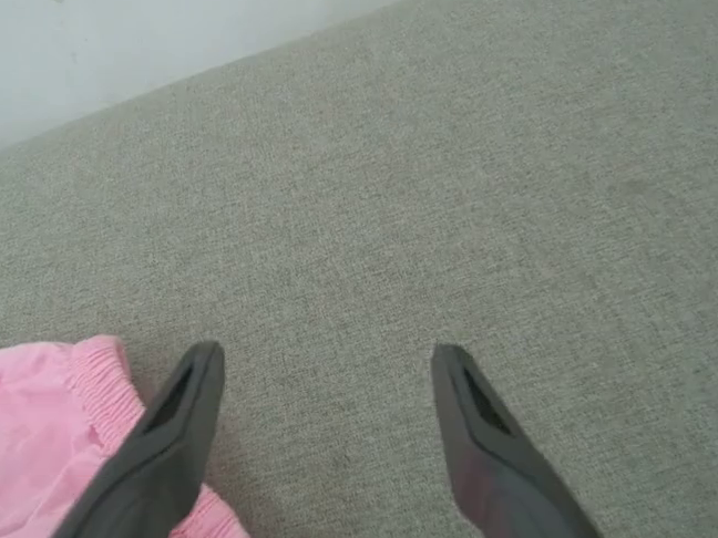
Point x=34, y=91 — depth, in metres?
0.500 meters

Length of the straight line joining point x=174, y=248 and point x=628, y=436, in metres?
0.218 meters

Estimate the camera's range to point x=628, y=436. I need it in metres.
0.194 meters

